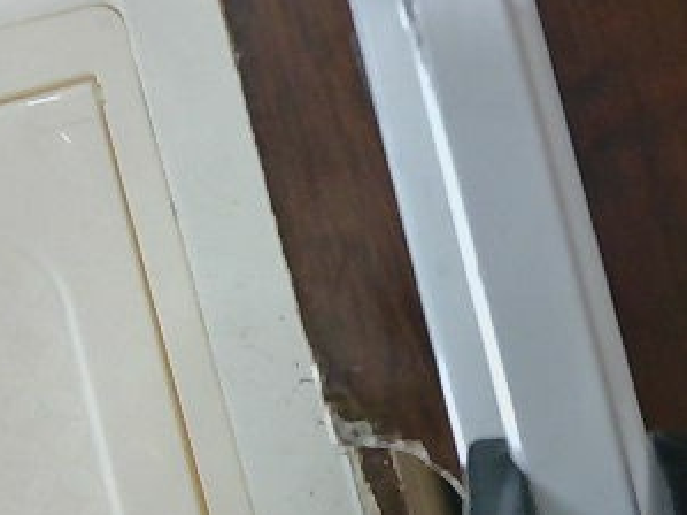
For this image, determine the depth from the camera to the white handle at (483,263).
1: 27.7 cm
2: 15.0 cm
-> 2
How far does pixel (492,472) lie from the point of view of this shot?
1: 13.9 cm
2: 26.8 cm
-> 1
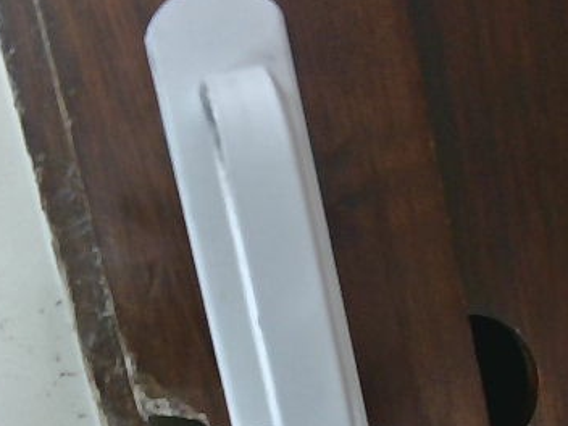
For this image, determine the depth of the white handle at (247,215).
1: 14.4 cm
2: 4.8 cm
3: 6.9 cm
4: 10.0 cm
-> 1
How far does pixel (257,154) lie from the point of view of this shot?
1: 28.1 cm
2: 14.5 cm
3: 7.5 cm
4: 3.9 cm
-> 2
